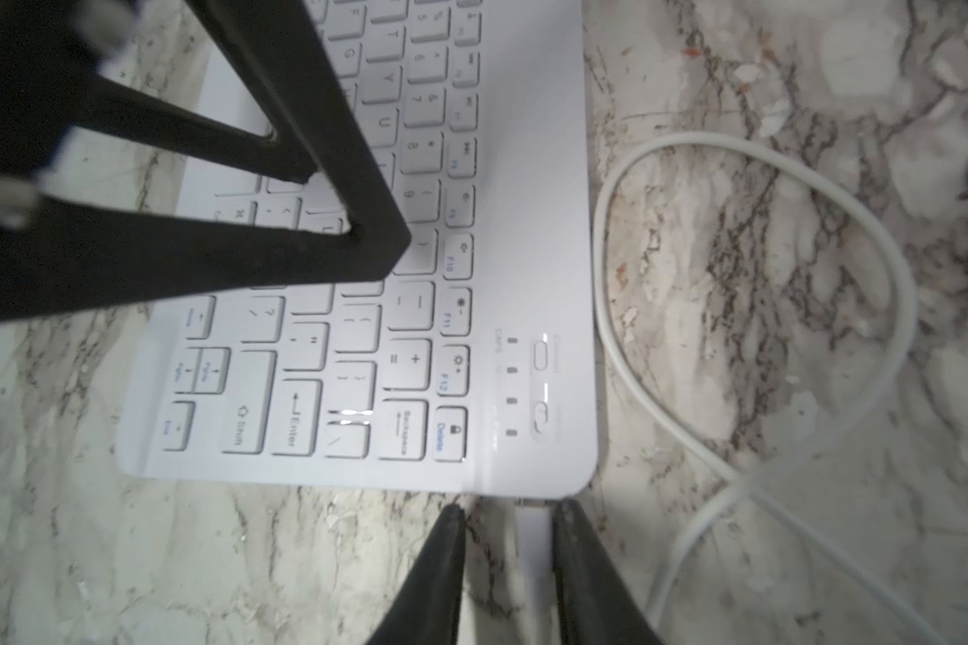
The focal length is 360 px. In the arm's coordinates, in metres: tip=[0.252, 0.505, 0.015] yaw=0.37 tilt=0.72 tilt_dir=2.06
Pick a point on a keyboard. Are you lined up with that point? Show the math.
Keyboard: pixel (416, 381)
Where the gripper would land if lowered vertically: (504, 519)
Error right in the picture ≈ -0.026 m
Error up in the picture ≈ 0.036 m
Picture right, in the arm's axes = (cos(yaw), sin(yaw)) = (cos(0.37), sin(0.37)) = (0.932, 0.362)
Picture up, in the arm's axes = (-sin(yaw), cos(yaw)) = (-0.362, 0.932)
Move = error right * picture right + error up * picture up = -0.026 * (0.932, 0.362) + 0.036 * (-0.362, 0.932) = (-0.037, 0.024) m
Target = tip + move = (0.252, 0.505) + (-0.037, 0.024) = (0.215, 0.529) m
Distance to move = sqrt((-0.037)^2 + 0.024^2) = 0.044 m
Lined up (within 0.02 m)? 0.044 >= 0.02, so no
